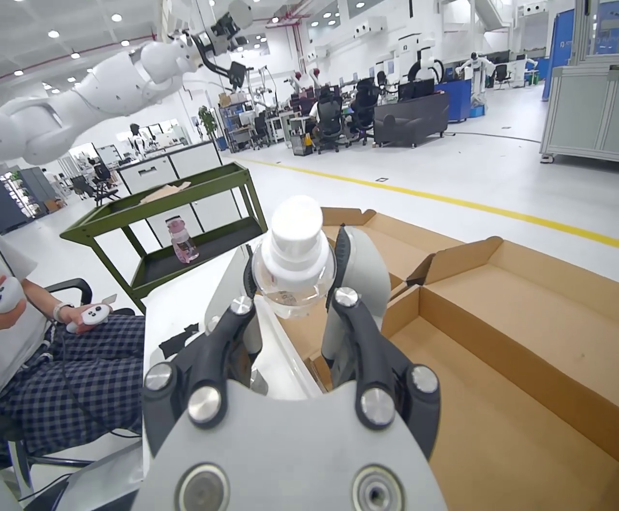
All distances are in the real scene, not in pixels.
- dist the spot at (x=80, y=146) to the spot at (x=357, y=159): 6.29 meters
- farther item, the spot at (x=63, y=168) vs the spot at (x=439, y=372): the spot at (x=63, y=168)
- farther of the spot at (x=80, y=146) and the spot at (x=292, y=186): the spot at (x=80, y=146)
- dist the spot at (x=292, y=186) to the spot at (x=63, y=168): 5.74 meters
